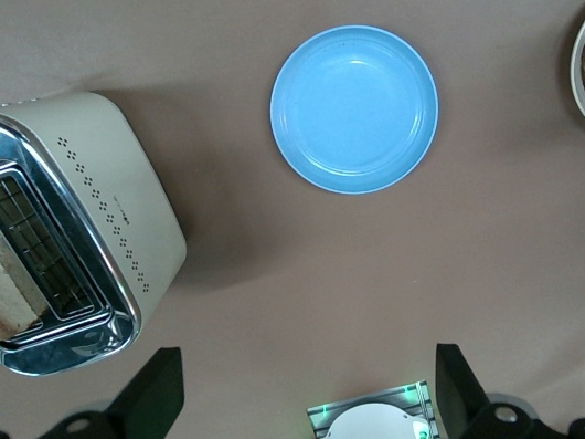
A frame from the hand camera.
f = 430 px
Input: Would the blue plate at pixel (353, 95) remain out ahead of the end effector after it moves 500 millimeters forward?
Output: no
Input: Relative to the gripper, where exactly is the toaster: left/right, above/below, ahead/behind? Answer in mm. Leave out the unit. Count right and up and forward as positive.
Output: -216, +30, +204
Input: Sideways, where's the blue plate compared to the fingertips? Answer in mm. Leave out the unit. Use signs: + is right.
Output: +27
